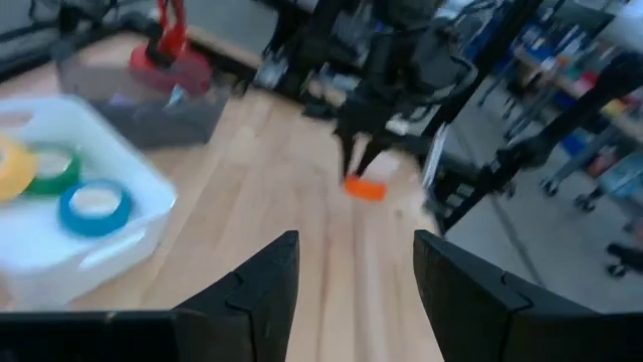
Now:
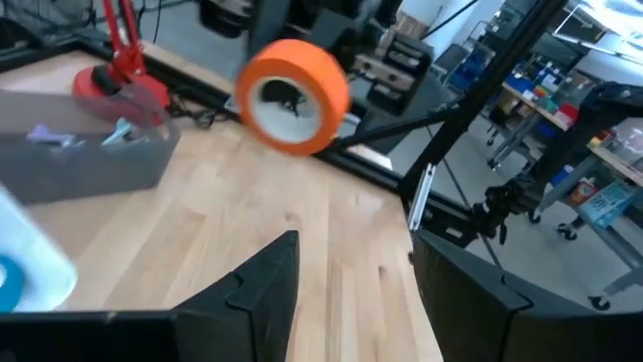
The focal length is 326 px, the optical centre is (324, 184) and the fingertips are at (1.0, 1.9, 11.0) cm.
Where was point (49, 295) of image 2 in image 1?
[151, 213]
